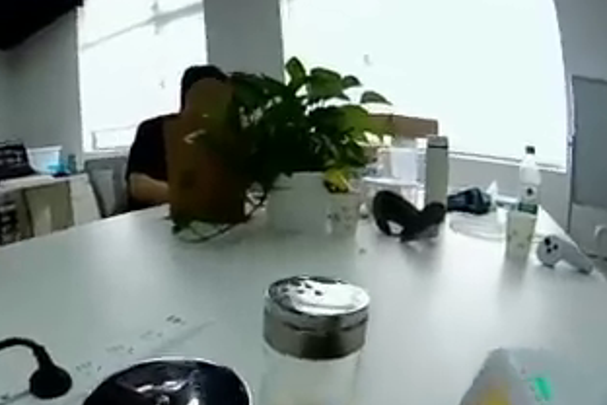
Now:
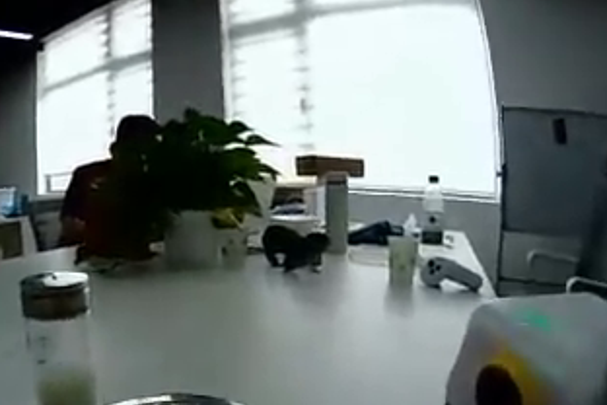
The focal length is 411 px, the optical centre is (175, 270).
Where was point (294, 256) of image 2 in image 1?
[412, 226]
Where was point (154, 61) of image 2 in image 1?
[205, 14]
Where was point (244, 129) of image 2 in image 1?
[354, 84]
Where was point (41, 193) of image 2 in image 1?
[88, 151]
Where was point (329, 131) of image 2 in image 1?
[398, 89]
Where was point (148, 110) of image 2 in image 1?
[206, 62]
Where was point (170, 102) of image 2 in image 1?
[223, 55]
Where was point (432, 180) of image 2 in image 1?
[529, 150]
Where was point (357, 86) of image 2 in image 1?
[423, 43]
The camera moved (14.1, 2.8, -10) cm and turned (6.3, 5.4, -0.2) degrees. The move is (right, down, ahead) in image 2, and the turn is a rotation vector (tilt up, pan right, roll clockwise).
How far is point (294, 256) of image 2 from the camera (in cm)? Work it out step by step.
Same point in image 1: (412, 226)
Lens distortion: too large to triangulate
Estimated depth: about 83.5 cm
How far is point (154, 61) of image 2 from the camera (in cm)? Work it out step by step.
Same point in image 1: (205, 14)
Lens distortion: too large to triangulate
Estimated depth: about 289.8 cm
